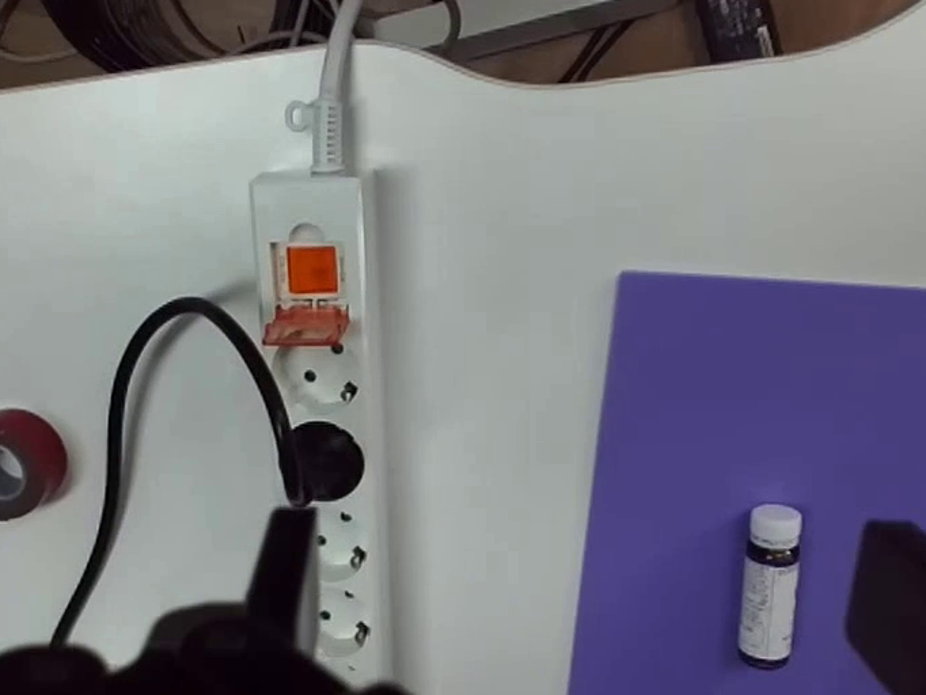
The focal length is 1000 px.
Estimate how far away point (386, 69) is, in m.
0.429
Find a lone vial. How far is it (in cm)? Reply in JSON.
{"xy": [769, 587], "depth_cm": 46.2}
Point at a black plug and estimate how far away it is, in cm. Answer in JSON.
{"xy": [329, 459], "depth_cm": 44.7}
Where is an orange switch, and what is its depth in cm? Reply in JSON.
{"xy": [312, 270], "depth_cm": 42.6}
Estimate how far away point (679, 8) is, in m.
1.049
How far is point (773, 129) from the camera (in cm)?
41.9
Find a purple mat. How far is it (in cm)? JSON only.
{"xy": [819, 391], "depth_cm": 45.2}
